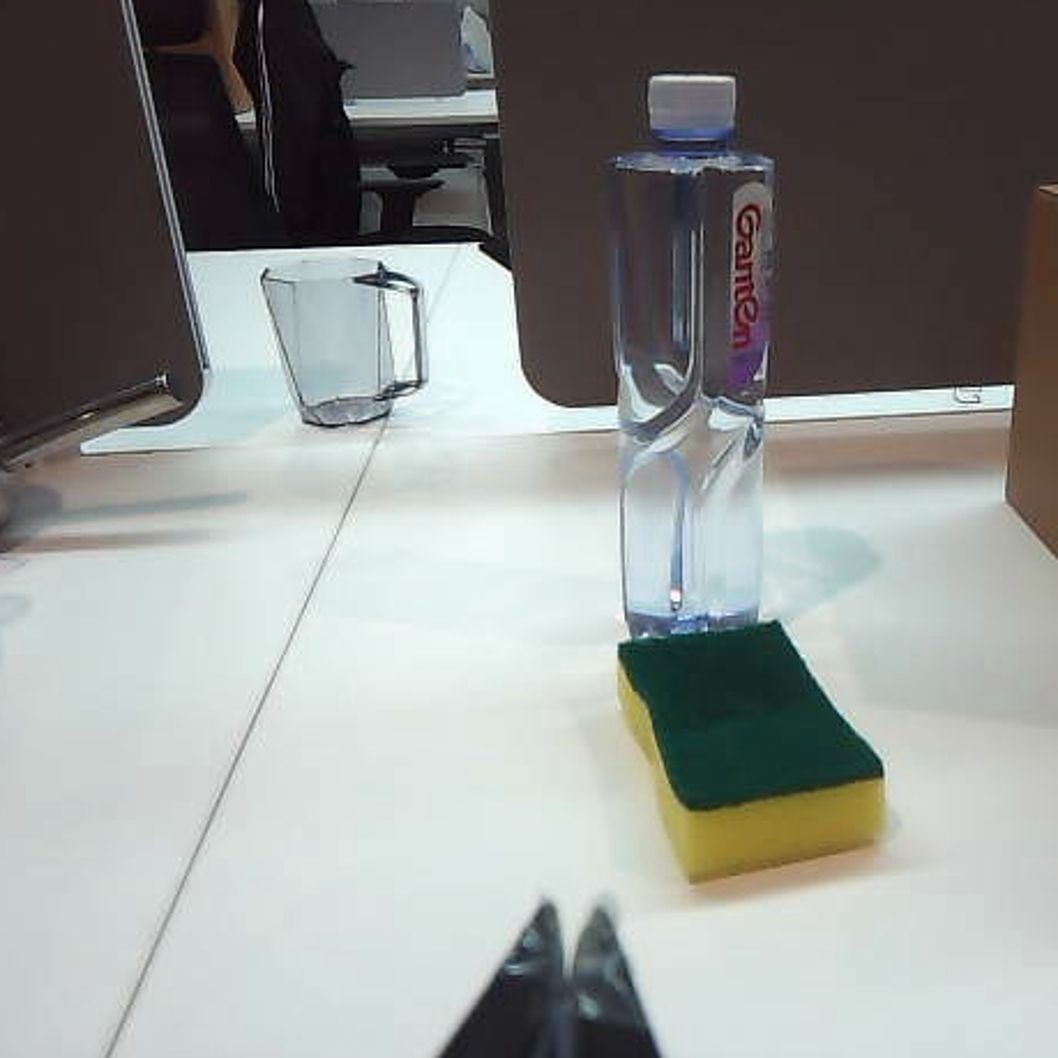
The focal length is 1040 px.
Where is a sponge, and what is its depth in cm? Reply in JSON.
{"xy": [768, 777], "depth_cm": 34.3}
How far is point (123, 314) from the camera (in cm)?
63.7
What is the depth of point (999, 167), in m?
0.663
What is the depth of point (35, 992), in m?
0.306
